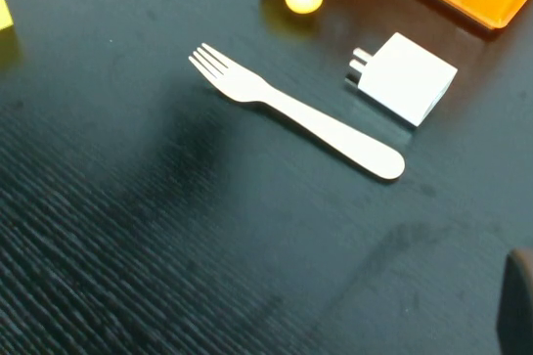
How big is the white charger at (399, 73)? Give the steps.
Real span ≈ 6.7 cm
Edge pixels: (359, 48), (439, 99)
Span in the image = √((439 - 359)² + (99 - 48)²) = 95 px
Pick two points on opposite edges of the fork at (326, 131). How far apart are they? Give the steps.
Real span ≈ 16.7 cm
Edge pixels: (191, 56), (400, 173)
Span in the image = √((400 - 191)² + (173 - 56)²) = 240 px
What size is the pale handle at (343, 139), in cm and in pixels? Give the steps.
Real span ≈ 10.5 cm
Edge pixels: (265, 98), (402, 171)
Span in the image = √((402 - 265)² + (171 - 98)²) = 155 px
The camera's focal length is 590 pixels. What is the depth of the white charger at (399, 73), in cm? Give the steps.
Distance from the camera = focal length × real span / span in the image = 590 × 6.7 / 95 = 41.6 cm
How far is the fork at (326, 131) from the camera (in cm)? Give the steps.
Distance from the camera = focal length × real span / span in the image = 590 × 16.7 / 240 = 41.1 cm
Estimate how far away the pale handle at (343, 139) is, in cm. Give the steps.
Distance from the camera = focal length × real span / span in the image = 590 × 10.5 / 155 = 40.0 cm
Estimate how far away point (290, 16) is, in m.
0.458
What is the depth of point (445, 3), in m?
0.498
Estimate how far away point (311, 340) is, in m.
0.325
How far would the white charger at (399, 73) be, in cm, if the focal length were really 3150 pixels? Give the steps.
Distance from the camera = focal length × real span / span in the image = 3150 × 6.7 / 95 = 222.2 cm
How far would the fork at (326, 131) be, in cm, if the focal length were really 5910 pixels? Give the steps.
Distance from the camera = focal length × real span / span in the image = 5910 × 16.7 / 240 = 411.2 cm
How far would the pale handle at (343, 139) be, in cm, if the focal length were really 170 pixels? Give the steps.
Distance from the camera = focal length × real span / span in the image = 170 × 10.5 / 155 = 11.5 cm
